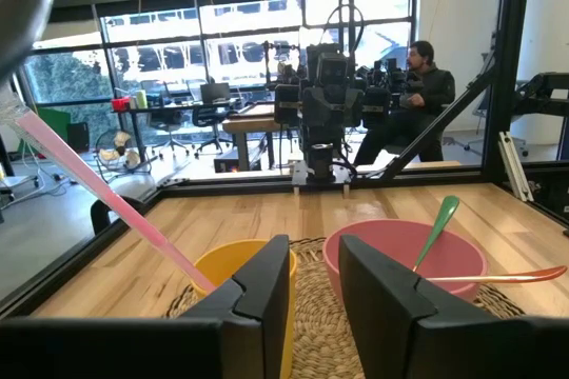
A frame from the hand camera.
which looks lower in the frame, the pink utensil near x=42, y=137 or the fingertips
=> the fingertips
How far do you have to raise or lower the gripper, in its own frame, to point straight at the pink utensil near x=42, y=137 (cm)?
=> 2.9 centimetres up
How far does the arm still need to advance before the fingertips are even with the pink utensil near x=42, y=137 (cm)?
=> 4.4 centimetres
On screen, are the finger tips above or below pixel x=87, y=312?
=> above
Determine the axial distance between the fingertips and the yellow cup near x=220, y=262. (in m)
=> 0.151 metres
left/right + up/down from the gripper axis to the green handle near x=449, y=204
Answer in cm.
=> 17.3 centimetres right, 8.7 centimetres down
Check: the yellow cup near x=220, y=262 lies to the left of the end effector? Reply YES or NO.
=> YES
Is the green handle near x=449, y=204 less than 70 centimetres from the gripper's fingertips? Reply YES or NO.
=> YES
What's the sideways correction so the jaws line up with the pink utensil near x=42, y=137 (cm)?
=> 11.2 centimetres left
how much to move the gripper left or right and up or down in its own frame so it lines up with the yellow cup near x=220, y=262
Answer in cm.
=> 6.4 centimetres left, 9.7 centimetres down
